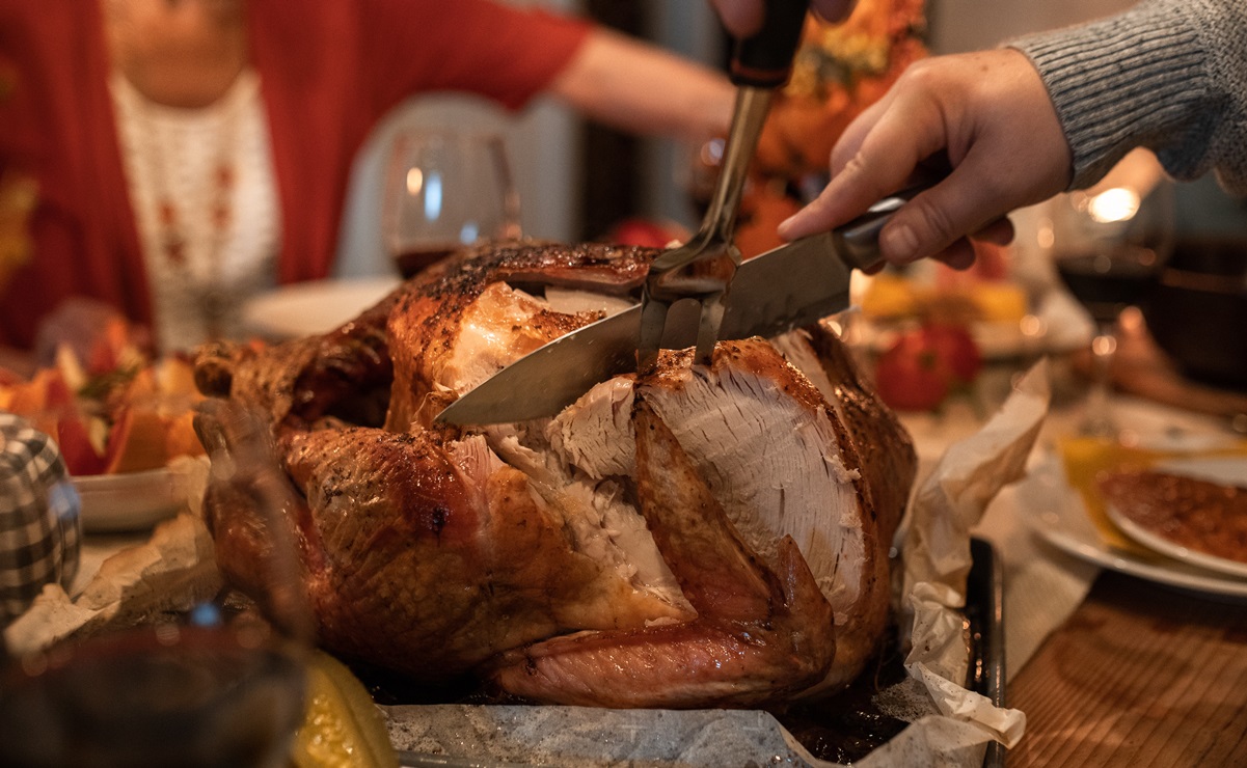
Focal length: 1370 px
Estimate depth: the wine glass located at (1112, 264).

The estimated depth of the wine glass located at (1112, 264) from the camera is 1071 millimetres.

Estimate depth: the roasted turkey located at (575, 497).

The estimated depth of the roasted turkey located at (575, 497) from the camera is 680 millimetres.

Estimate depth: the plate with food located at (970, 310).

The estimated depth of the plate with food located at (970, 310) from the camera is 1284 millimetres.

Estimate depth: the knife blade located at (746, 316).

The estimated depth of the knife blade located at (746, 316) from the camera is 687 millimetres.

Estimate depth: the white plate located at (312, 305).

The estimated depth of the white plate located at (312, 305) from the camera is 1212 millimetres.

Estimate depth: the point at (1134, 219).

The estimated depth of the point at (1134, 219) from the camera is 1070 millimetres.

